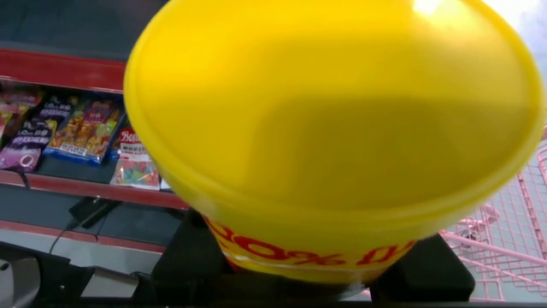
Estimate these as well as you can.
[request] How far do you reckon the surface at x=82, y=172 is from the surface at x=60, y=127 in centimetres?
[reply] 15.3
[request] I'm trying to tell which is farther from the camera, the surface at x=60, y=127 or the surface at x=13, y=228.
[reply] surface at x=13, y=228
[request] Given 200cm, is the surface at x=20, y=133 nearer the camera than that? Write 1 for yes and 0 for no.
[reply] 1
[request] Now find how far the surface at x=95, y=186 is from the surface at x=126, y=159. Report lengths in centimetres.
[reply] 10.4
